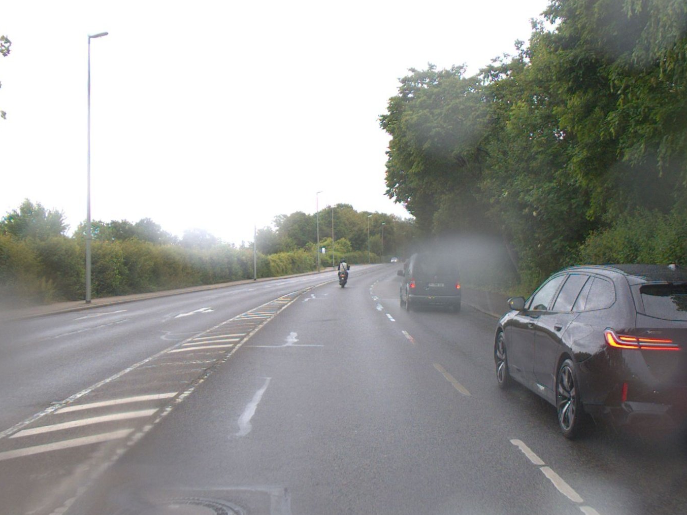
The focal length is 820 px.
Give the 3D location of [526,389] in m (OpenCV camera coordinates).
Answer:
(2.13, 1.47, 9.56)

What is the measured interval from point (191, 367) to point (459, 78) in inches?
999

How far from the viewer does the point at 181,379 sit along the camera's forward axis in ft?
34.2

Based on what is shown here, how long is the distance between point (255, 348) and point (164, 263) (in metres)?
33.0

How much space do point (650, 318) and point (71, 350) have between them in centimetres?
1158

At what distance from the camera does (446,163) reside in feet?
121

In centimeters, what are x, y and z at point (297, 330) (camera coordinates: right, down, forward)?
(-107, 161, 1917)

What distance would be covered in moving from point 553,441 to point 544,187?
799 inches

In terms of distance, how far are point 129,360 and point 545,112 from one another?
61.8 ft

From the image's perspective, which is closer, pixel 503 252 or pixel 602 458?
pixel 602 458

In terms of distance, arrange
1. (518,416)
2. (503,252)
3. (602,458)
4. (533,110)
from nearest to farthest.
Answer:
(602,458) < (518,416) < (533,110) < (503,252)

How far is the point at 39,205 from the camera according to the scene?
4534 cm

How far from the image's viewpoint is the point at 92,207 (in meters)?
32.3

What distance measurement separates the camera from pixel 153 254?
4484 centimetres

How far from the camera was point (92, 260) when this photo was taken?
121 feet

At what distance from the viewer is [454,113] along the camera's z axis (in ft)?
109

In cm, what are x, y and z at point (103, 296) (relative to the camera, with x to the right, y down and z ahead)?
(-1095, 170, 3751)

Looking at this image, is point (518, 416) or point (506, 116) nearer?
point (518, 416)

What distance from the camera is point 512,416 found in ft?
27.6

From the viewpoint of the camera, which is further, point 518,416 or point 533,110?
point 533,110

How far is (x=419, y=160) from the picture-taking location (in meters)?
34.9

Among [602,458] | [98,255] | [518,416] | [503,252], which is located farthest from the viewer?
[503,252]

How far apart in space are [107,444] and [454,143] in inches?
1112
